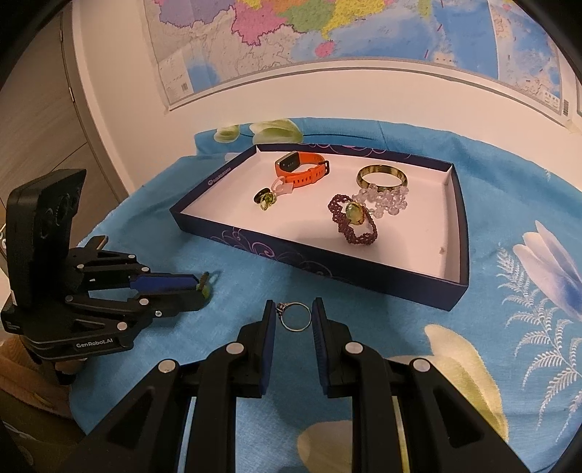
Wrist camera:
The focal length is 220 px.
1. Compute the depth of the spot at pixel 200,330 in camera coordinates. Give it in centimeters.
~15.5 cm.
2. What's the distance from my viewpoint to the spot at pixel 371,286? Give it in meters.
~0.149 m.
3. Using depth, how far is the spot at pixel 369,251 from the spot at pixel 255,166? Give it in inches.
~9.4 in.
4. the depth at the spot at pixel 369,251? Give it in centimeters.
~17.7 cm.
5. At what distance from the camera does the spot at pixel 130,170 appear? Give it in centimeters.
~94.0 cm.
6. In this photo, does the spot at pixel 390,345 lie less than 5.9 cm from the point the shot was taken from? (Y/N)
N.
